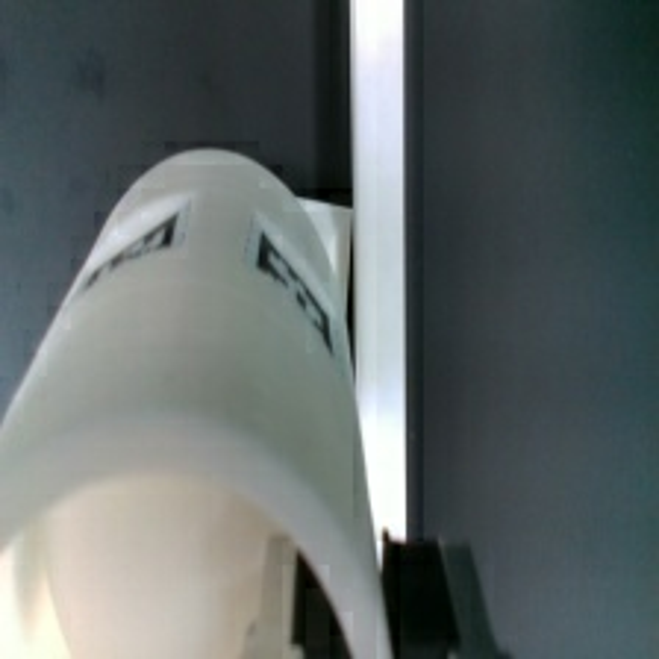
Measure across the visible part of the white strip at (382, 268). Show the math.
Physical span ≈ 1.9 cm
Endpoints: (356, 269), (401, 268)
Span in pixels = √((401 − 356)² + (269 − 268)²) = 45 px
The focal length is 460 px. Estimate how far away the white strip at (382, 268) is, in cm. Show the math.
Depth = focal length × physical span ÷ span in pixels = 460 × 1.9 ÷ 45 = 19.4 cm
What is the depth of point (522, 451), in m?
0.244
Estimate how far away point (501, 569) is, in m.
0.248
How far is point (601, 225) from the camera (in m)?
0.236
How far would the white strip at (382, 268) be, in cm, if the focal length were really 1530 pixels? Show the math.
Depth = focal length × physical span ÷ span in pixels = 1530 × 1.9 ÷ 45 = 64.6 cm
